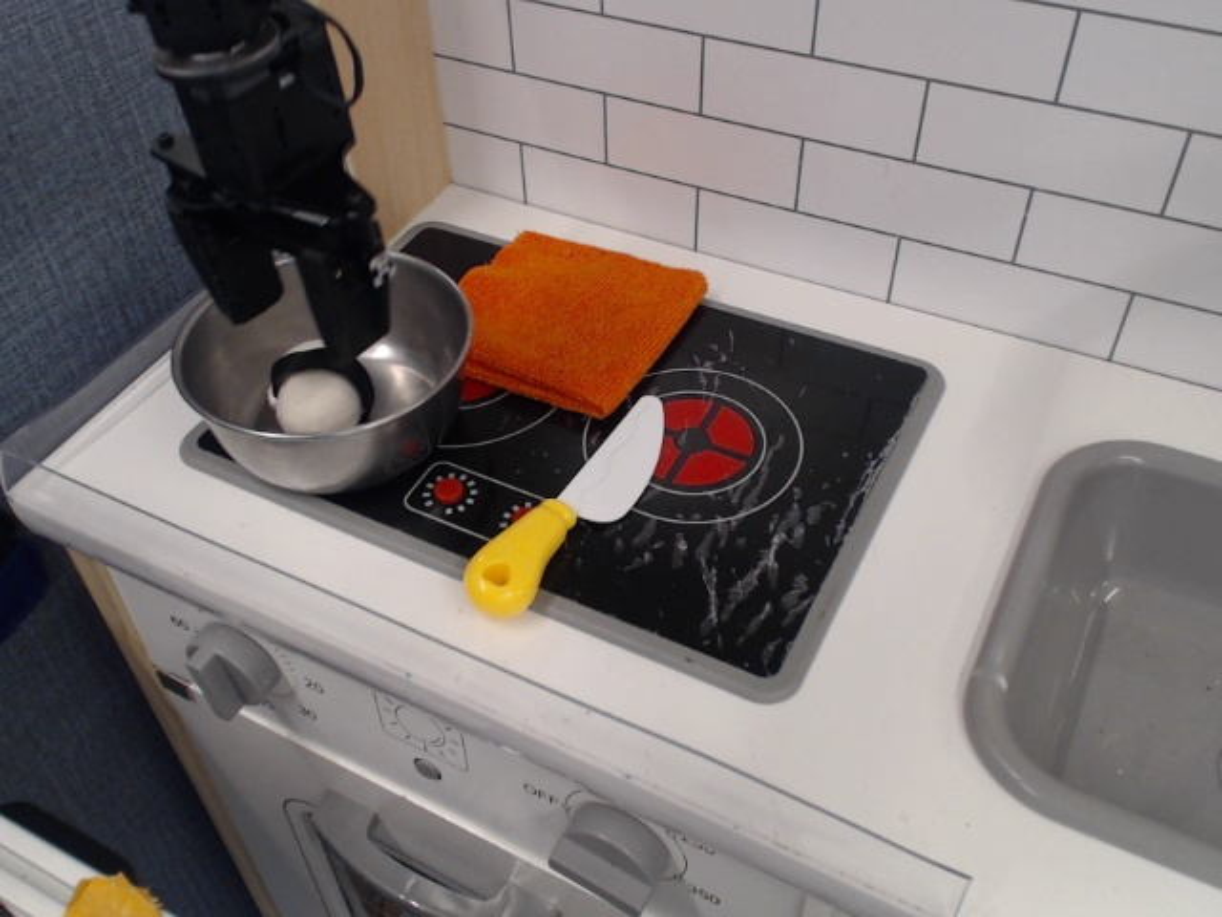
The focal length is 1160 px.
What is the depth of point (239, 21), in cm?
34.8
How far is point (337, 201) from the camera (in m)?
0.372
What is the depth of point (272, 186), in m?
0.382
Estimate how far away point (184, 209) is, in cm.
40.9
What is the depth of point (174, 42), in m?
0.351
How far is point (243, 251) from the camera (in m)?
0.432
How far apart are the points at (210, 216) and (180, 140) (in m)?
0.029
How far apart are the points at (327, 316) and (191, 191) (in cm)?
7.1
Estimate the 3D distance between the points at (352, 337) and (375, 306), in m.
0.019
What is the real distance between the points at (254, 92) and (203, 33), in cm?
2.3
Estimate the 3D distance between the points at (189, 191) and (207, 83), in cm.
7.1
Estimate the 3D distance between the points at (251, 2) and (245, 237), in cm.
8.6
